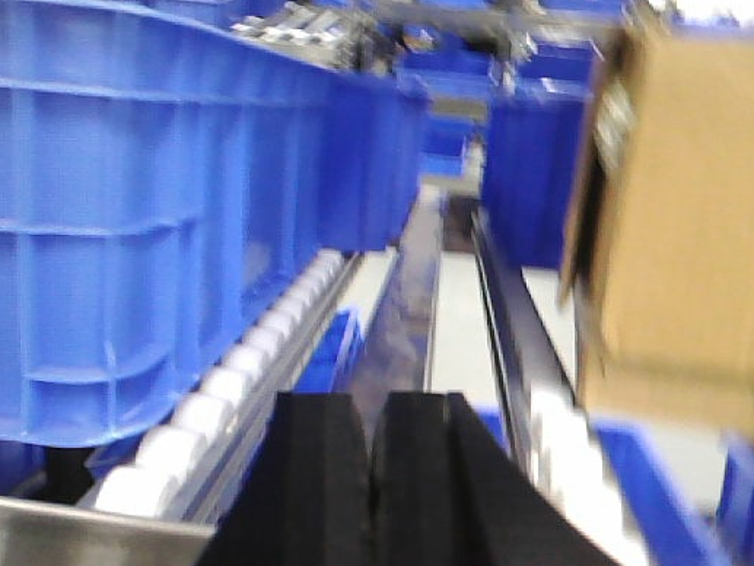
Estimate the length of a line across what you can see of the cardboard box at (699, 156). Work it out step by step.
Real size ≈ 14.9 cm
Edges: (699, 35), (699, 372)
Size in the image = 372 - 35 = 337 px
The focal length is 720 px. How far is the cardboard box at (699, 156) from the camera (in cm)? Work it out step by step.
Depth = focal length · real size / size in the image = 720 · 14.9 / 337 = 31.8 cm
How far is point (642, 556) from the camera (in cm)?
26.4
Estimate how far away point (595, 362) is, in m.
0.352
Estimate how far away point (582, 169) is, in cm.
34.8
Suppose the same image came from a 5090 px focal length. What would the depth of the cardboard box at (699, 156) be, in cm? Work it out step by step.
Depth = focal length · real size / size in the image = 5090 · 14.9 / 337 = 225.0 cm
